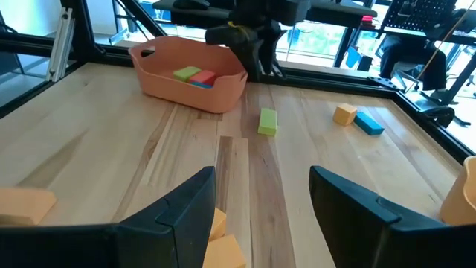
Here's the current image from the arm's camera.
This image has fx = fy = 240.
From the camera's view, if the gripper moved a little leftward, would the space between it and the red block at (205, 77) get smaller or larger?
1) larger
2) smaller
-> 2
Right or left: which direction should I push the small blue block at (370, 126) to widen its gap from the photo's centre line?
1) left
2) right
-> 2
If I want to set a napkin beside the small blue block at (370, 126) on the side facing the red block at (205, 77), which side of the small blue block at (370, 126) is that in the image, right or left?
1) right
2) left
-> 2
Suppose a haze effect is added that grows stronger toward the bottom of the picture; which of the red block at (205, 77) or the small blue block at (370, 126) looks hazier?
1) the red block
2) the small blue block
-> 2
